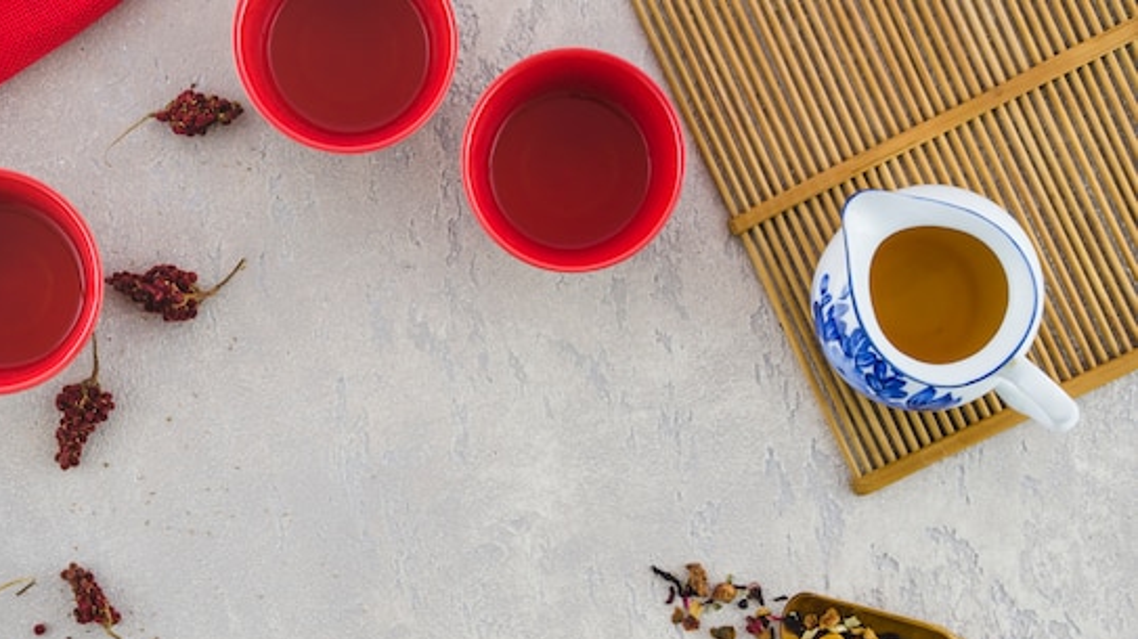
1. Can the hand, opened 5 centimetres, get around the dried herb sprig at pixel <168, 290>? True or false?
True
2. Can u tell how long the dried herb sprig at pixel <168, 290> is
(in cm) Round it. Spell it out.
Five centimetres
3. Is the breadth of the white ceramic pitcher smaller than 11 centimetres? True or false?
True
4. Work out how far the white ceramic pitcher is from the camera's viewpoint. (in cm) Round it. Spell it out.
Sixty-four centimetres
